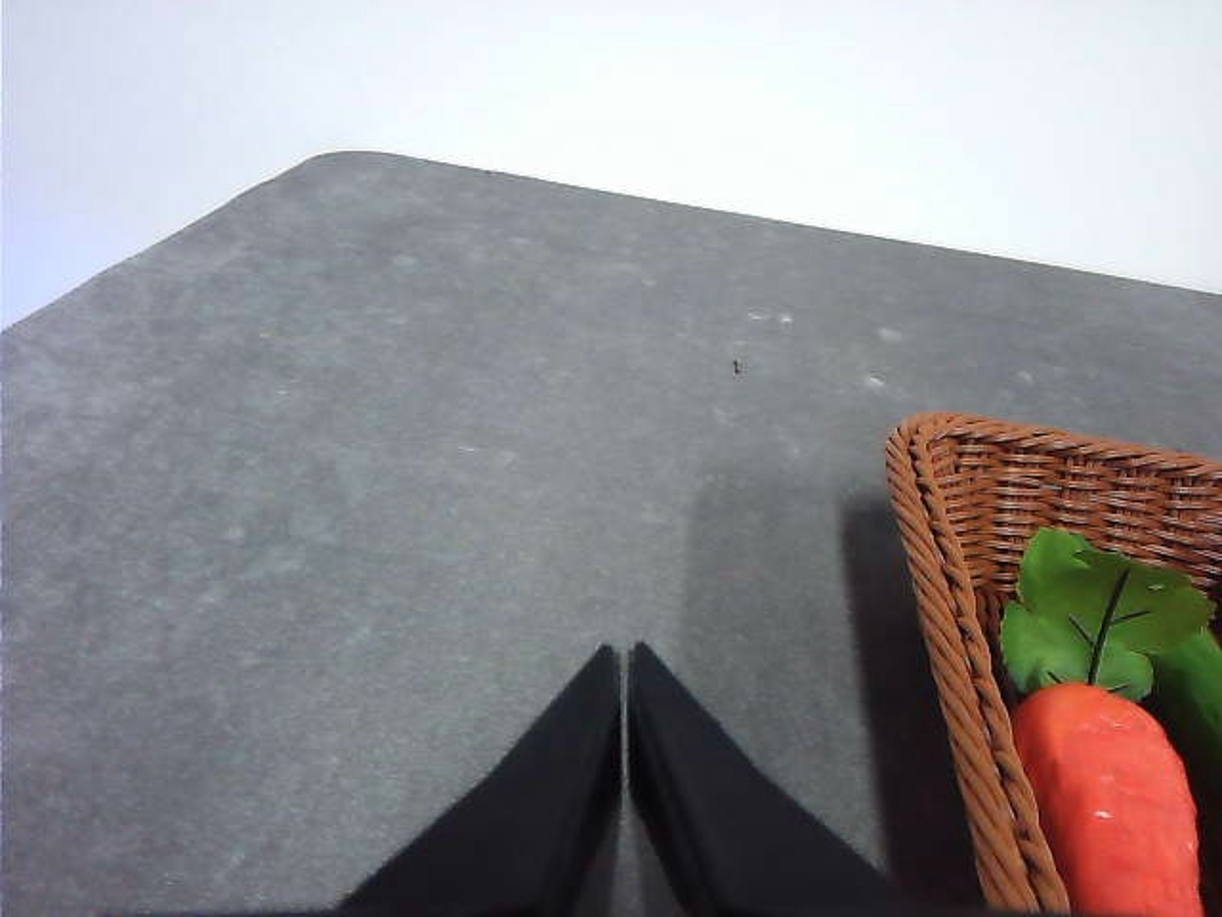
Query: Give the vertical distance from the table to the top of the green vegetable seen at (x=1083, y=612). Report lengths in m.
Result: About 0.082 m
